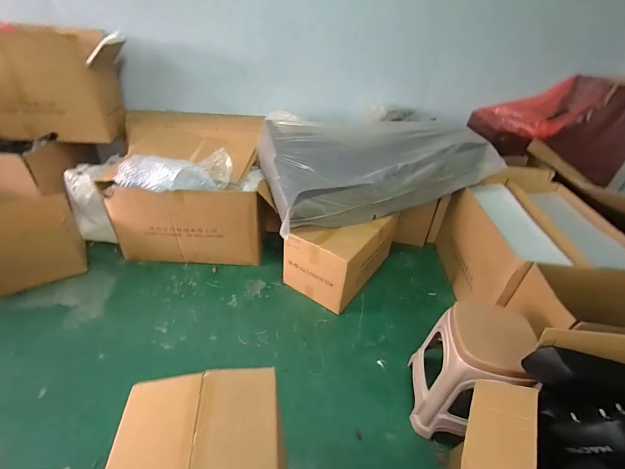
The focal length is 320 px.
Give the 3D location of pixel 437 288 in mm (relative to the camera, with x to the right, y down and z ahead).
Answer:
(712, 308, 1807)

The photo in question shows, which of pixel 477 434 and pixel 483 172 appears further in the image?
pixel 483 172

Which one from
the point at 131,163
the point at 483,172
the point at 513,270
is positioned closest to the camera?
the point at 513,270

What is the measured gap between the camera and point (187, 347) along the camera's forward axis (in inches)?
57.77

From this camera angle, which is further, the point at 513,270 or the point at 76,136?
the point at 76,136

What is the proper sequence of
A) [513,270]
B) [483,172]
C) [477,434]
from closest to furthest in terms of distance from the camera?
[477,434]
[513,270]
[483,172]

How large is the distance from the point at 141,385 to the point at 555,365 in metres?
1.057

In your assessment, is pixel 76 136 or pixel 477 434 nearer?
pixel 477 434

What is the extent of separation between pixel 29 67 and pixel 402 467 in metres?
2.361

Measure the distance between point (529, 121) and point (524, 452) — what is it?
188.7cm

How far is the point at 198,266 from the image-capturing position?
1.813 m

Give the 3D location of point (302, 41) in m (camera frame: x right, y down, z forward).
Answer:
(-0.061, -1.146, 1.881)

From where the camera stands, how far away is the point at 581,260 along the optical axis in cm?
128.8

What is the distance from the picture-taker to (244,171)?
1.695m

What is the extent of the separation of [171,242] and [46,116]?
0.905 m

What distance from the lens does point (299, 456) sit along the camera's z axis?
1164mm

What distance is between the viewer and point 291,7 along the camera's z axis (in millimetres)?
1850

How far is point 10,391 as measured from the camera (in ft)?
4.079

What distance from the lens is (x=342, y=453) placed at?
116.8 centimetres

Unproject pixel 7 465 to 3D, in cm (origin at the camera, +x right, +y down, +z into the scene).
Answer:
(-103.2, 78.1, 107.0)

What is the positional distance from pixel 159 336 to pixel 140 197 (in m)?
0.680

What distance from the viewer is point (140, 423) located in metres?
0.723

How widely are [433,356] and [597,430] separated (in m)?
0.588
